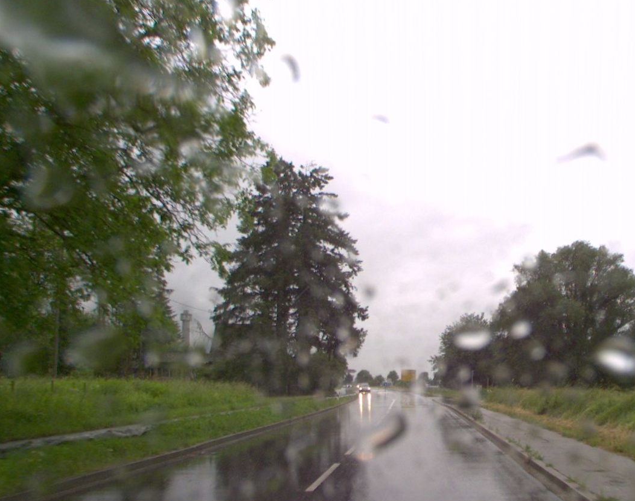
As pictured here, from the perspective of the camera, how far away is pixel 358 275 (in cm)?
6058

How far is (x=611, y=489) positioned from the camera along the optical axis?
6.73 metres

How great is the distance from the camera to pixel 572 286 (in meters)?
63.7

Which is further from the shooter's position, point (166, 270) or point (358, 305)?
point (358, 305)

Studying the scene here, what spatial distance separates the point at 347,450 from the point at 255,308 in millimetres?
42803

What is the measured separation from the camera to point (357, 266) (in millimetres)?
61145

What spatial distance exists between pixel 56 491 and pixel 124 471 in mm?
1968

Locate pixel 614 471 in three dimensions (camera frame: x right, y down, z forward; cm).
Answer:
(469, 337, 822)

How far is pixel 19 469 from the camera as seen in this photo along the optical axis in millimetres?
9110

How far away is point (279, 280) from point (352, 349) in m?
10.4

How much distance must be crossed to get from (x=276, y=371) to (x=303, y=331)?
7.04 meters

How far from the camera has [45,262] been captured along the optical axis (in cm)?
1743

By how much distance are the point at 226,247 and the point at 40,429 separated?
6713mm

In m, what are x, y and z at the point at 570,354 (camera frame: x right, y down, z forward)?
(29.00, 11.34, 63.07)

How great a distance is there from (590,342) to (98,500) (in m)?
63.3

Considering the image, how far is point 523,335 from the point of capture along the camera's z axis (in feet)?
214

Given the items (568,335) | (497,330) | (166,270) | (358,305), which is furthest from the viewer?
(497,330)

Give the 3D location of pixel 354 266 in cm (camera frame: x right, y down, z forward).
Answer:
(394, 166, 6115)

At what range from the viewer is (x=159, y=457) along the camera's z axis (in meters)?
12.1

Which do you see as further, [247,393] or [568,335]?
[568,335]

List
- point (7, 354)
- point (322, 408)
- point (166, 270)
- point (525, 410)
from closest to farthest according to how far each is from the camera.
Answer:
point (166, 270), point (525, 410), point (322, 408), point (7, 354)

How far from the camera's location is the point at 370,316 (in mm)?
57720

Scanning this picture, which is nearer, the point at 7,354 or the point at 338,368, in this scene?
the point at 7,354
